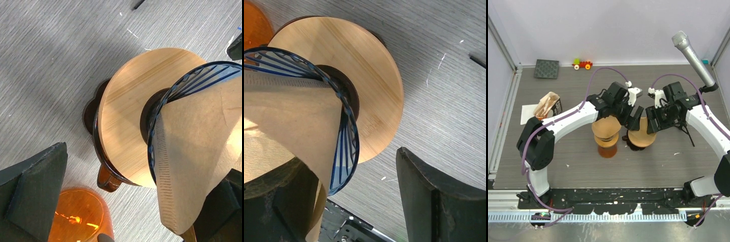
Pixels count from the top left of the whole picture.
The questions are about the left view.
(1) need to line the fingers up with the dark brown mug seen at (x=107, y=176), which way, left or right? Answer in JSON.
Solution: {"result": "left"}
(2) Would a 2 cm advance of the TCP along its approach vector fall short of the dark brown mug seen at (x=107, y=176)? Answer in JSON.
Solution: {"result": false}
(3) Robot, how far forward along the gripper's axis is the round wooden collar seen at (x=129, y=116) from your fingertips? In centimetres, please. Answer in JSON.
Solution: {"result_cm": 3}
